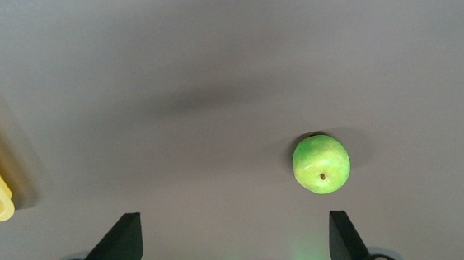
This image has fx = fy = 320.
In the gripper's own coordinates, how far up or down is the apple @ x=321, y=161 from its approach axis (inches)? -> down 2.1
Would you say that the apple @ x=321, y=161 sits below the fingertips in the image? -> no
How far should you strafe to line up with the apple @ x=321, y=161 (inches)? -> right 4.0
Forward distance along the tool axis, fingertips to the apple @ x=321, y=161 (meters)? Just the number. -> 0.263
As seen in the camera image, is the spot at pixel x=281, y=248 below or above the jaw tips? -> below
